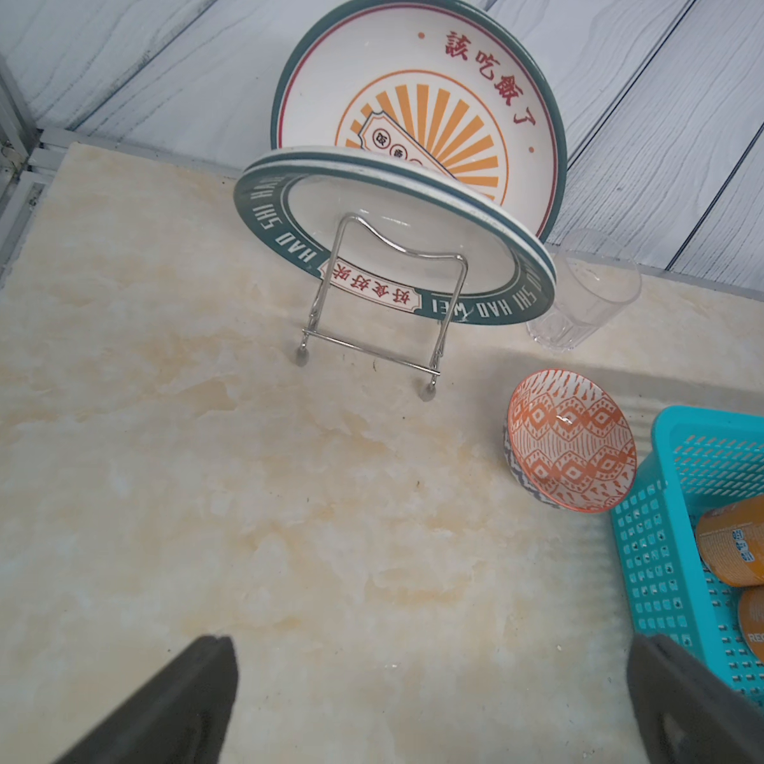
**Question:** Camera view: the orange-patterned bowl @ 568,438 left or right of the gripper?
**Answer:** Right

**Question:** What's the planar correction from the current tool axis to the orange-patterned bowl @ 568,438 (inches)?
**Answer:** 5.3 in right, 4.5 in down

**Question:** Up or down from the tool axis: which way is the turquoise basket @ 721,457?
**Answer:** Down

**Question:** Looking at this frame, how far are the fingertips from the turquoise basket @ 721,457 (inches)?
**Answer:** 14.3 in

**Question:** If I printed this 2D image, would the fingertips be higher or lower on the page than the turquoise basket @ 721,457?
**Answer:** Lower

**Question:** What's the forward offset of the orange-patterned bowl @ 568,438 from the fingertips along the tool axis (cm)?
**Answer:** 26.7 cm

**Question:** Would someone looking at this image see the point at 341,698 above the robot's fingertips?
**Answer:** No

